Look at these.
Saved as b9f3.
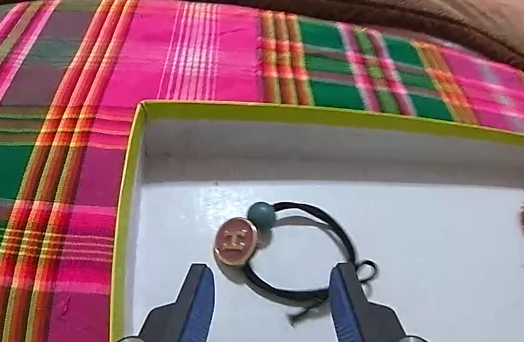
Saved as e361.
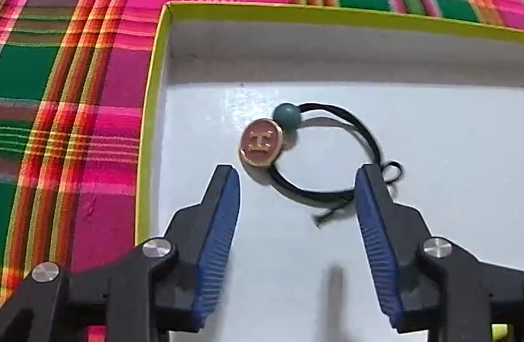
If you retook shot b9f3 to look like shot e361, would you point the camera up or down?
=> down
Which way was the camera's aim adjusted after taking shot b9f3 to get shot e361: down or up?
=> down
